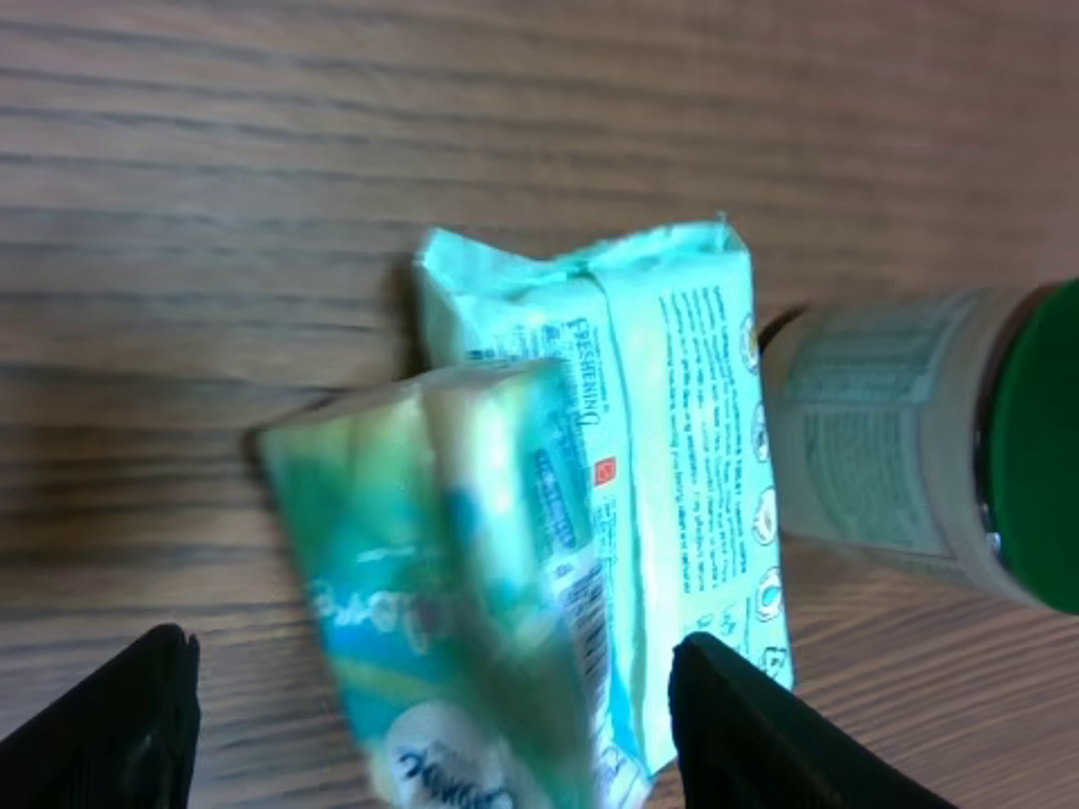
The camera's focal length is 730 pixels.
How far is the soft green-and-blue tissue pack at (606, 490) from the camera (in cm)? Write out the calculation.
Actual size ≈ 9.9 cm
Endpoints: (582, 251), (633, 745)
Size in pixels = √((633 − 582)² + (745 − 251)²) = 497 px
Distance = focal length × actual size / size in pixels = 730 × 9.9 / 497 = 14.5 cm
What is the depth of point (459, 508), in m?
0.10
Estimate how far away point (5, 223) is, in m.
0.12
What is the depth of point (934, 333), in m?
0.15
